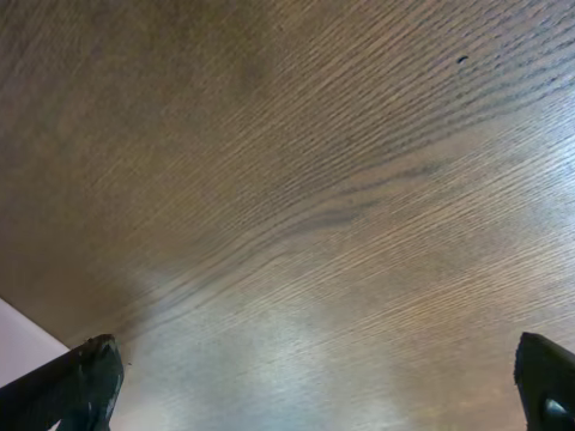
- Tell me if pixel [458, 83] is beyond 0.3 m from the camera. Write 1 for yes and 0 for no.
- 0
